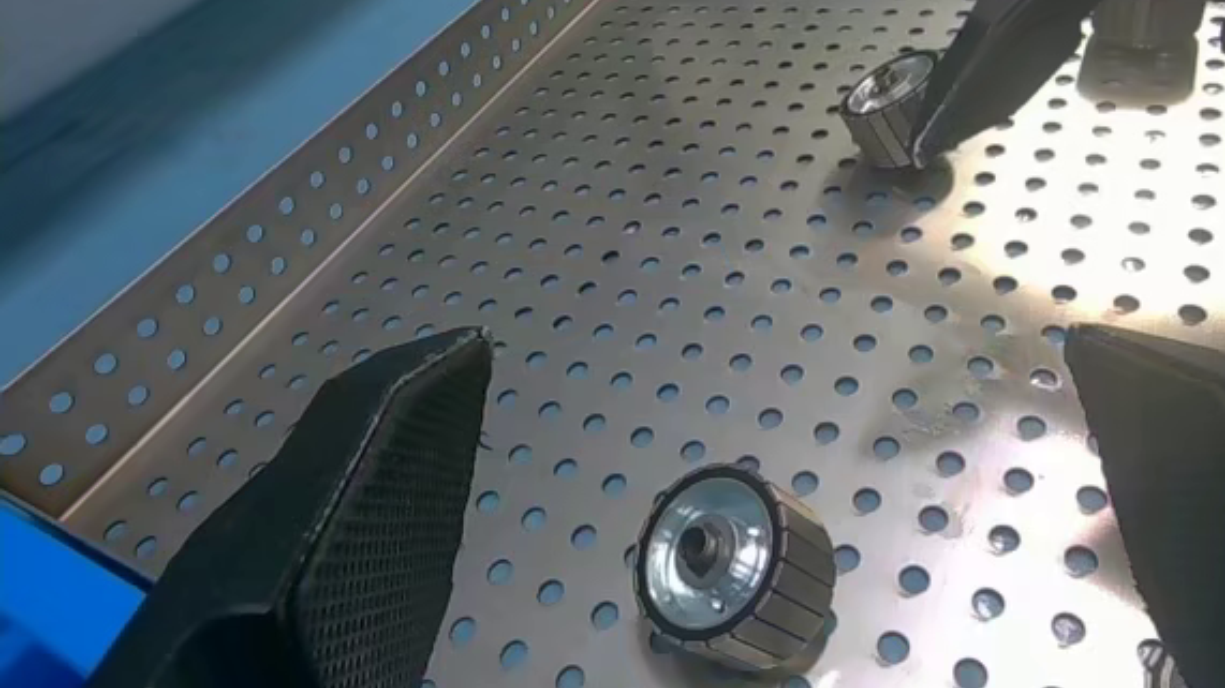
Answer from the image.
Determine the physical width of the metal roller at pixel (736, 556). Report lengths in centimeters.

Around 4.0 cm, I'd say.

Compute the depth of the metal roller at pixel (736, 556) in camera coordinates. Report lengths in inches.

Looks like 6.4 in.

